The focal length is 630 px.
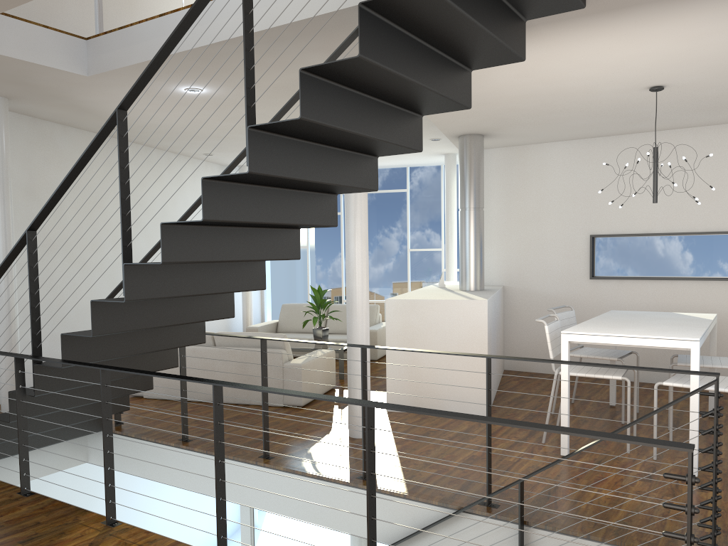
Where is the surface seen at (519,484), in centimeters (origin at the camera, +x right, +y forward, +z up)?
(67, 273, -84)

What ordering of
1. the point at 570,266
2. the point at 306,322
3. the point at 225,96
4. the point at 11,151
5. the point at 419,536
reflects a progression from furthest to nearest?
the point at 306,322 > the point at 570,266 > the point at 11,151 > the point at 225,96 > the point at 419,536

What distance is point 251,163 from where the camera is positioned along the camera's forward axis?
232 cm

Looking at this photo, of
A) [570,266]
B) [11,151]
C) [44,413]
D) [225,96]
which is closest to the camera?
[44,413]

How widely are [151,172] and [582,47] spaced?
17.2 ft

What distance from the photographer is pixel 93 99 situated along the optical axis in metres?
4.88

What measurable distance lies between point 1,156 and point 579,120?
4.44 meters

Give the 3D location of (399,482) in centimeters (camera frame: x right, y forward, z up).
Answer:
(19, 327, -100)

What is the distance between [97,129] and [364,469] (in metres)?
4.48

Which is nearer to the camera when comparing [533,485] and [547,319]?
[533,485]

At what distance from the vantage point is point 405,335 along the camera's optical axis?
15.3ft

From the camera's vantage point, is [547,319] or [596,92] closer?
[596,92]

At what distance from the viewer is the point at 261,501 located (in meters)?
3.62

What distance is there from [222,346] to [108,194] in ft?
7.84

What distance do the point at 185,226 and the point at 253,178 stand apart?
419 mm

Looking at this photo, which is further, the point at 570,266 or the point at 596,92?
the point at 570,266

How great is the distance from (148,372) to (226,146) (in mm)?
4892

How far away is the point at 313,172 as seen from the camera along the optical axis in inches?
104

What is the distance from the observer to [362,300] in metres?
4.01

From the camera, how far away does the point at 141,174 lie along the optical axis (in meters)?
6.90

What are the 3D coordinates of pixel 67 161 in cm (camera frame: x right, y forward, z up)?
(-275, 584, 119)

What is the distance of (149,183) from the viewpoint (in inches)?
277

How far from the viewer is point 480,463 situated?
3.54 metres
